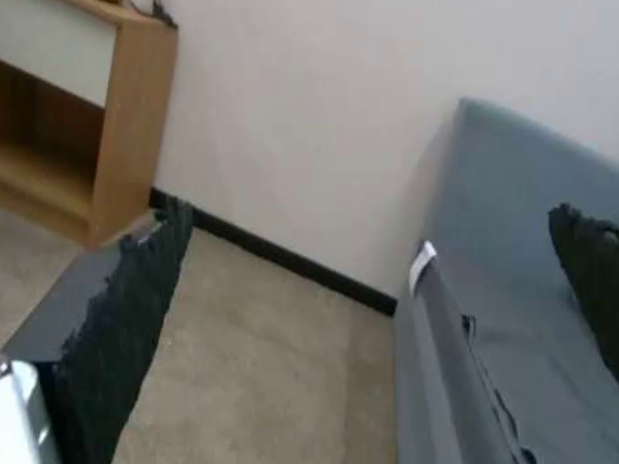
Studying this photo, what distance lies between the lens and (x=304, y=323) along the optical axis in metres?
1.226

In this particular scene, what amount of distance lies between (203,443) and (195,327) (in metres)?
0.284

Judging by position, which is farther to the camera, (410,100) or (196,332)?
(410,100)

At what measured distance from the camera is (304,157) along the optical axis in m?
1.362

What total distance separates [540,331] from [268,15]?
0.961 metres

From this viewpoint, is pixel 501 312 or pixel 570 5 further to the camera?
pixel 570 5

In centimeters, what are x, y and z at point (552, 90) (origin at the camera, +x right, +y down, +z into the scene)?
(70.1, -30.7, 122.6)

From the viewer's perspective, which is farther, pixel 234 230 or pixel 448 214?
pixel 234 230

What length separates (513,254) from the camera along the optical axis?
1145 millimetres

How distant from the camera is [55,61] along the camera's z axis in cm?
104.0

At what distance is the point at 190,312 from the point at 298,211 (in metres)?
0.445

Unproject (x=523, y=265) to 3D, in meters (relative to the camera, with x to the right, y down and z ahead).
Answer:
(0.569, 0.067, 1.142)

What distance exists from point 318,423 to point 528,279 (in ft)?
2.038

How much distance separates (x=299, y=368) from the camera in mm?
1062

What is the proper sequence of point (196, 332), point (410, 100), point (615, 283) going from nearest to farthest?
point (615, 283)
point (196, 332)
point (410, 100)

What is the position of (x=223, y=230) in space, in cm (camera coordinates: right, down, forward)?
(-27.2, -0.5, 143.3)

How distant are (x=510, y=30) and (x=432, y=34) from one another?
0.219m

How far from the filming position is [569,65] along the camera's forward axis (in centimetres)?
120.5

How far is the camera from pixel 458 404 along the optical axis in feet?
2.040

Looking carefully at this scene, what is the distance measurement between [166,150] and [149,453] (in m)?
0.827

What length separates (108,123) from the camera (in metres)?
1.076

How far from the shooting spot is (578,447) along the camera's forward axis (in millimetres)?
538

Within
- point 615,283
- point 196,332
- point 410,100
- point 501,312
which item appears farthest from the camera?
point 410,100
